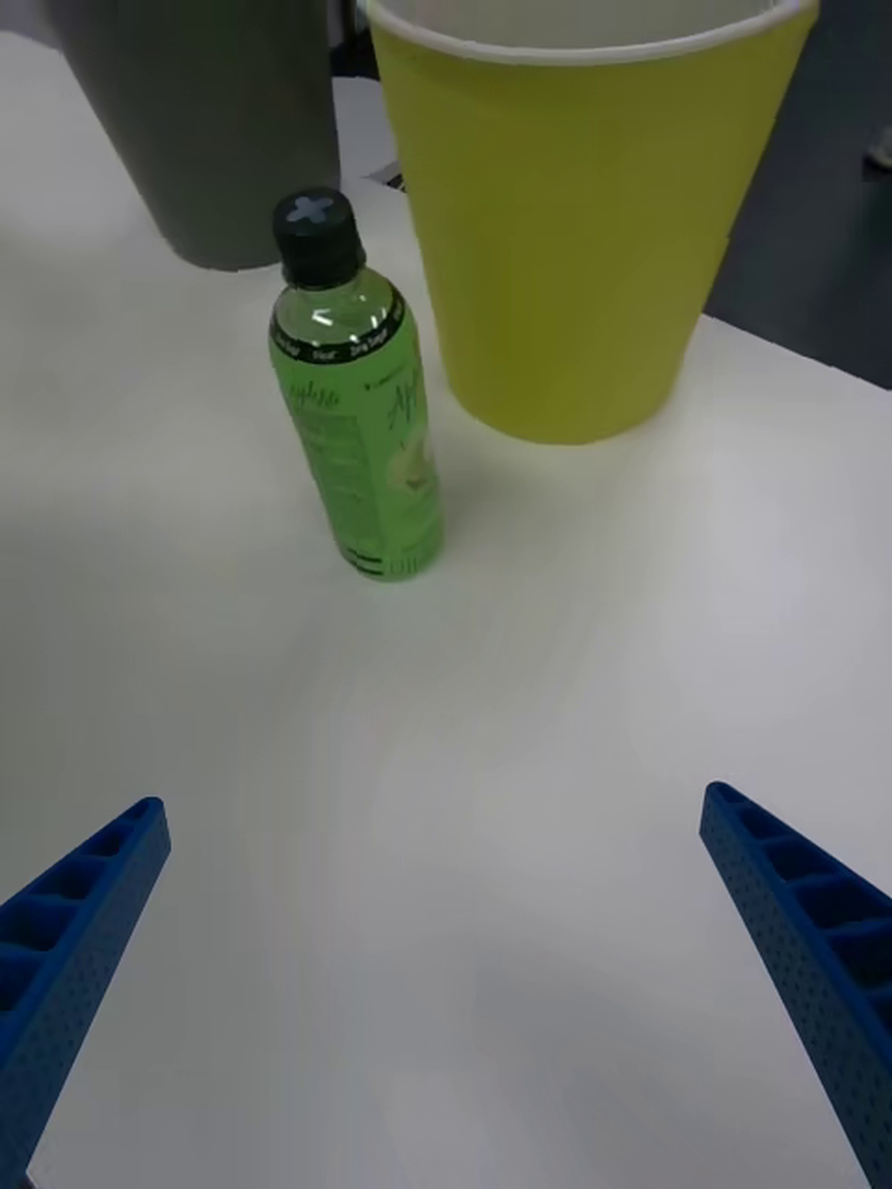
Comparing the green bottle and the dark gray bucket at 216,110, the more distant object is the dark gray bucket.
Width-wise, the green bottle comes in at 6.0 centimetres.
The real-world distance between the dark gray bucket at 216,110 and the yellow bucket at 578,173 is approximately 30.6 centimetres.
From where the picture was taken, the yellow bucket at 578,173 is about 29.7 centimetres away.
